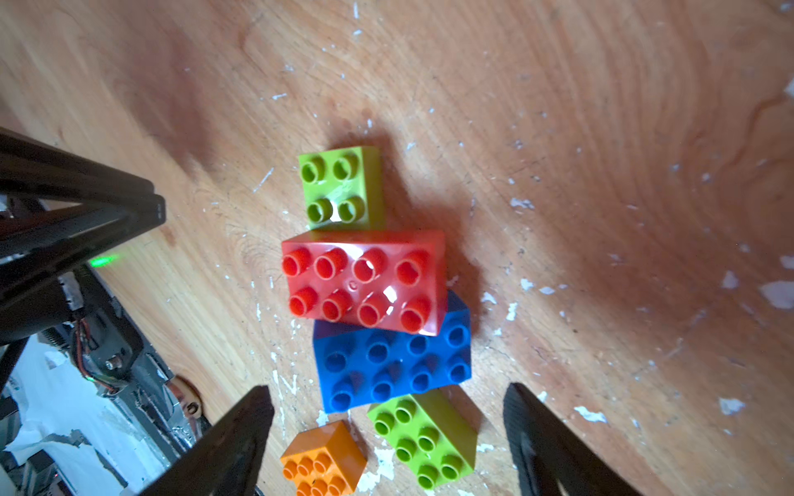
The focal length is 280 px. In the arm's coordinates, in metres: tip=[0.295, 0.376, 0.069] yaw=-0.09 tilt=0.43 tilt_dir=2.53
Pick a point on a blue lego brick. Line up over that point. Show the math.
Blue lego brick: pixel (376, 366)
Going straight down, the gripper lands at: (407, 366)
Gap right in the picture ≈ -0.011 m
Gap up in the picture ≈ 0.000 m
Picture right, in the arm's axes = (cos(yaw), sin(yaw)) = (cos(-0.09), sin(-0.09)) = (0.996, -0.090)
Picture up, in the arm's axes = (-sin(yaw), cos(yaw)) = (0.090, 0.996)
Move = gap right · picture right + gap up · picture up = -0.011 · (0.996, -0.090) + 0.000 · (0.090, 0.996) = (-0.011, 0.001) m
New position = tip + move = (0.295, 0.376) + (-0.011, 0.001) = (0.284, 0.377) m
Length of the move = √((-0.011)² + 0.001²) = 0.011 m
Already lined up (within 0.02 m)? 0.011 < 0.02, so yes
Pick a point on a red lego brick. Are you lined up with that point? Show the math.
Red lego brick: pixel (362, 277)
Going straight down, the gripper lands at: (407, 366)
Gap right in the picture ≈ -0.014 m
Gap up in the picture ≈ 0.037 m
Picture right, in the arm's axes = (cos(yaw), sin(yaw)) = (cos(-0.09), sin(-0.09)) = (0.996, -0.090)
Picture up, in the arm's axes = (-sin(yaw), cos(yaw)) = (0.090, 0.996)
Move = gap right · picture right + gap up · picture up = -0.014 · (0.996, -0.090) + 0.037 · (0.090, 0.996) = (-0.011, 0.038) m
New position = tip + move = (0.295, 0.376) + (-0.011, 0.038) = (0.284, 0.414) m
Length of the move = √((-0.011)² + 0.038²) = 0.040 m
Lined up (within 0.02 m)? 0.040 ≥ 0.02, so no
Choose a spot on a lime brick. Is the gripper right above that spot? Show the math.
Lime brick: pixel (340, 174)
Going straight down, the gripper lands at: (407, 366)
Gap right in the picture ≈ -0.033 m
Gap up in the picture ≈ 0.069 m
Picture right, in the arm's axes = (cos(yaw), sin(yaw)) = (cos(-0.09), sin(-0.09)) = (0.996, -0.090)
Picture up, in the arm's axes = (-sin(yaw), cos(yaw)) = (0.090, 0.996)
Move = gap right · picture right + gap up · picture up = -0.033 · (0.996, -0.090) + 0.069 · (0.090, 0.996) = (-0.027, 0.072) m
New position = tip + move = (0.295, 0.376) + (-0.027, 0.072) = (0.268, 0.448) m
Length of the move = √((-0.027)² + 0.072²) = 0.077 m
Lined up (within 0.02 m)? 0.077 ≥ 0.02, so no
